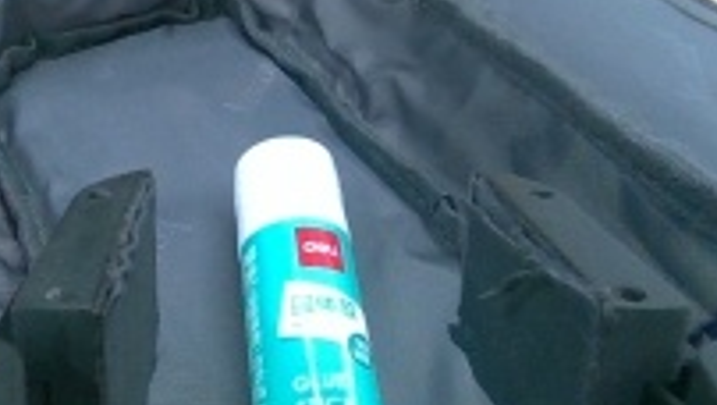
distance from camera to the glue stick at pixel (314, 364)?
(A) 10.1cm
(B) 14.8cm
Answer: B
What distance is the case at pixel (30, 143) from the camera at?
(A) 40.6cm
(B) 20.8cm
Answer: B
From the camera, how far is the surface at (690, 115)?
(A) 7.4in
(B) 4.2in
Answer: A
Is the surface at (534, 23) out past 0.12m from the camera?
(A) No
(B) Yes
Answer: B
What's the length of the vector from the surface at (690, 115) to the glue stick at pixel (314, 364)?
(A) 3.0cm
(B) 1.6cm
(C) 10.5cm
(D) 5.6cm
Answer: C
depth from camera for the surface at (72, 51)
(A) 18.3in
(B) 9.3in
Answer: B
